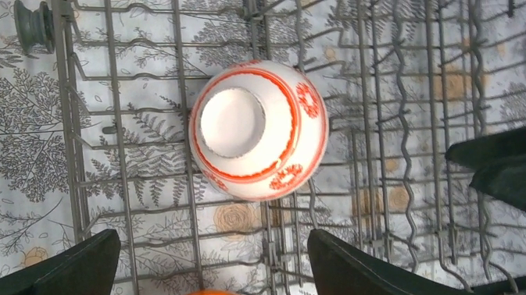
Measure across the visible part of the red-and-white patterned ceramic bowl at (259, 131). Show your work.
True size ≈ 10.2 cm
Edge pixels: (231, 195), (285, 66)
Size in pixels = √((285 - 231)² + (195 - 66)²) = 140 px
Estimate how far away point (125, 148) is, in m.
0.291
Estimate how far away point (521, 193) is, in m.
0.167
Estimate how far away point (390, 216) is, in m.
0.360
